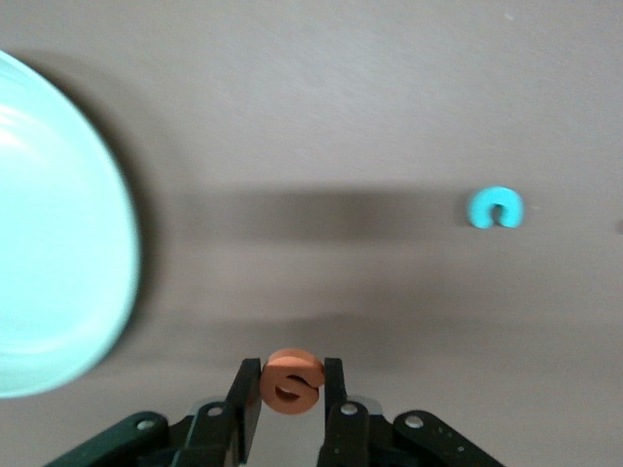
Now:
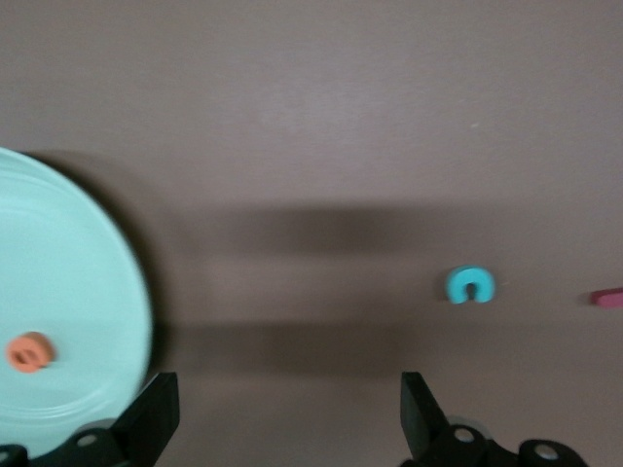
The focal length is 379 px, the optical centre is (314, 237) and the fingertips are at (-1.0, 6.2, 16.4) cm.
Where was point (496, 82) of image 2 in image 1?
out of view
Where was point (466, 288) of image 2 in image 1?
[491, 210]
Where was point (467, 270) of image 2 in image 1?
[493, 190]
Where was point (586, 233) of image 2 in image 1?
out of view
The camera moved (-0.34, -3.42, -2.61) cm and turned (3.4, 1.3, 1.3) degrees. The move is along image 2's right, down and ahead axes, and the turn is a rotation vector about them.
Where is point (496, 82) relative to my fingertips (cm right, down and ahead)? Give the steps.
In image 1: out of view, so can't triangulate
Depth ≈ 20.5 cm
Right of the camera ≈ 10.0 cm
Down from the camera ≈ -8.5 cm
Offset = (right, down, depth) - fingertips = (10.0, -8.5, 20.5) - (-1.0, 6.2, 16.4) = (11.0, -14.7, 4.1) cm
Between the fingers? no
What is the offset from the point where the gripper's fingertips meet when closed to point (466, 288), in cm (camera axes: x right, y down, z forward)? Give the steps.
In image 1: (491, 210)
Lens distortion: small
Without the rotation = (491, 210) rotated by (-3.4, -1.3, -1.3) degrees = (480, 229)
Shift in y = 229 - 288 = -59 px
Pixels from centre = 229 - 237 = -8 px
Depth = (focal length × move down - pixels from centre × move ahead) / shift = (379 × (-3.42) - (-8) × (-2.61)) / (-59) = (-1296.18 - 20.88) / (-59) = -1317.06 / (-59) = 22.3 cm
Right of the camera = (x - centre x) × depth / focal length = (466 - 314) × 22.3 / 379 = 8.9 cm
Down from the camera = (y - centre y) × depth / focal length = (288 - 237) × 22.3 / 379 = 3.0 cm
Offset = (right, down, depth) - fingertips = (8.9, 3.0, 22.3) - (-1.0, 6.2, 16.4) = (9.9, -3.2, 5.9) cm
Between the fingers? no
